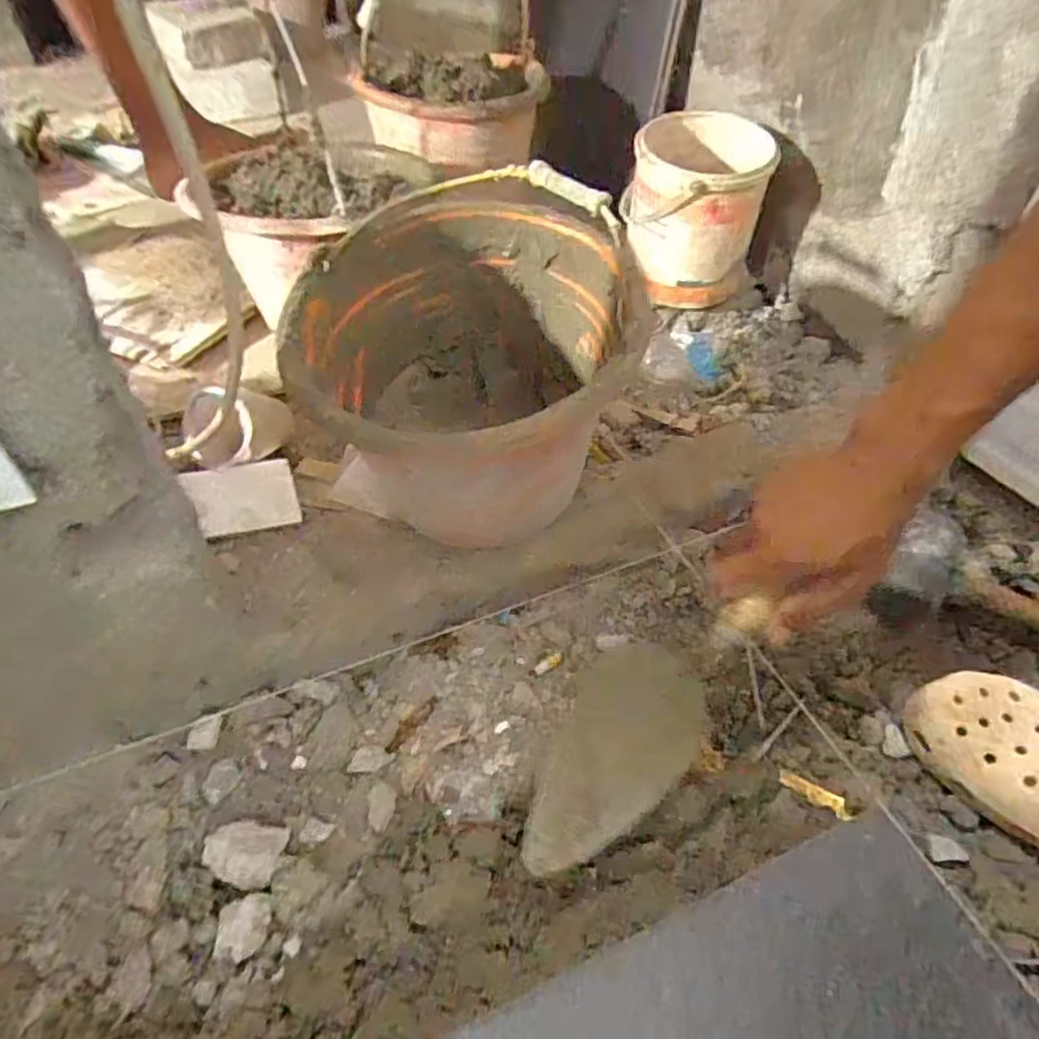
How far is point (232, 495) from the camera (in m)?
0.60
